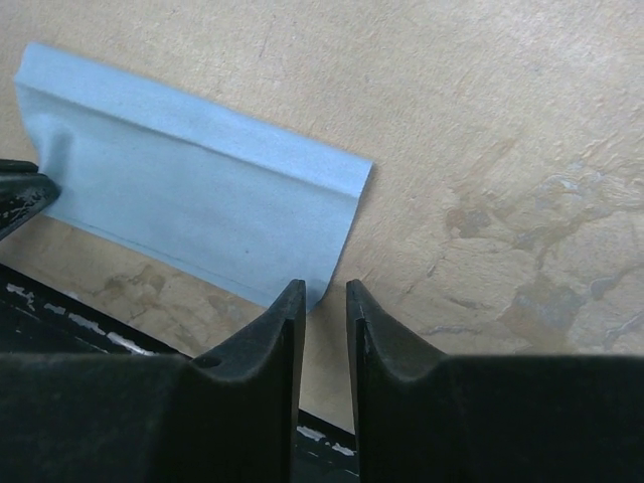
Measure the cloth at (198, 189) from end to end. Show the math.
Actual span ≈ 14.0 cm
Edges: (25, 126), (345, 244)
Span in pixels = √((345 − 25)² + (244 − 126)²) = 341 px
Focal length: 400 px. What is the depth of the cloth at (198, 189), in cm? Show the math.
Depth = focal length × actual span / span in pixels = 400 × 14.0 / 341 = 16.4 cm
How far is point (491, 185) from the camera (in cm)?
14.3
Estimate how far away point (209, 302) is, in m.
0.168
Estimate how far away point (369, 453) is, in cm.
7.7
